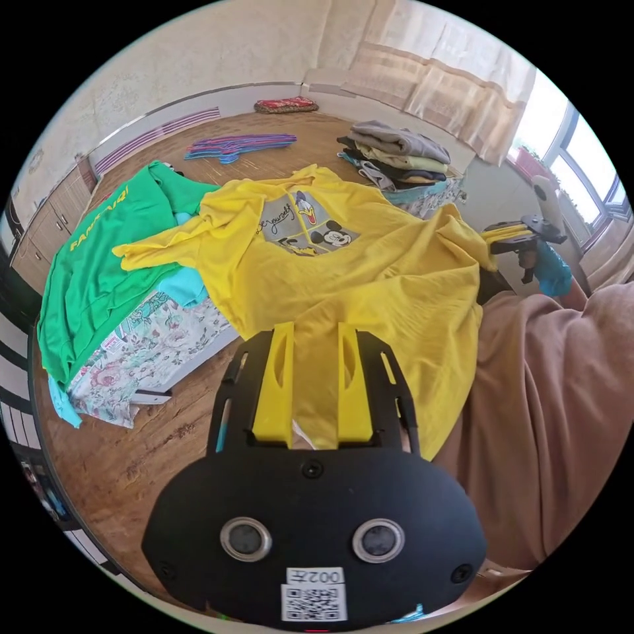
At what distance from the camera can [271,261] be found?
29.1 cm

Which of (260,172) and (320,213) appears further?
(260,172)

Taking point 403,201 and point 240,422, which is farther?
point 403,201

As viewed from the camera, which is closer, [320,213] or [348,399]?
[348,399]

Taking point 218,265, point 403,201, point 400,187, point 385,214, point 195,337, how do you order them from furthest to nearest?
point 403,201 → point 400,187 → point 195,337 → point 385,214 → point 218,265

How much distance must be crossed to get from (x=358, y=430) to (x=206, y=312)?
0.50 metres

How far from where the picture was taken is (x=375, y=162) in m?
0.50

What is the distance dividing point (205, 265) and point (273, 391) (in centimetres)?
30.0

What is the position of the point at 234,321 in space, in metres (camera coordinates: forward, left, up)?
(0.296, 0.144, 0.002)

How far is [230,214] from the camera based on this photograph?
1.042 ft

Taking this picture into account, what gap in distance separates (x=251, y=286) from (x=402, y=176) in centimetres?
61.1

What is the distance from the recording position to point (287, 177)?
1.548ft

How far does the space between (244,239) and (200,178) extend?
45.0 centimetres

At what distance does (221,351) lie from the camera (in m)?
0.84

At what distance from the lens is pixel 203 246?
28.7 centimetres

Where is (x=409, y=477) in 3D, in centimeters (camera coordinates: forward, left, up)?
(4.2, -2.8, -4.8)

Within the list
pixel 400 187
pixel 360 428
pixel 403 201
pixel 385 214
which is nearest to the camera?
pixel 360 428

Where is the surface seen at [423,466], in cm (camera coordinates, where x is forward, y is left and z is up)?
(4.4, -3.4, -4.7)

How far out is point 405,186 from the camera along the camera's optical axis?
0.55 metres

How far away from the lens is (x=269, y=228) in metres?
0.36

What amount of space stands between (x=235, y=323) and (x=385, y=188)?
650 millimetres

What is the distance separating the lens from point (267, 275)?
0.28m

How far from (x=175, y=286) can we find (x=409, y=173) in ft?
2.42
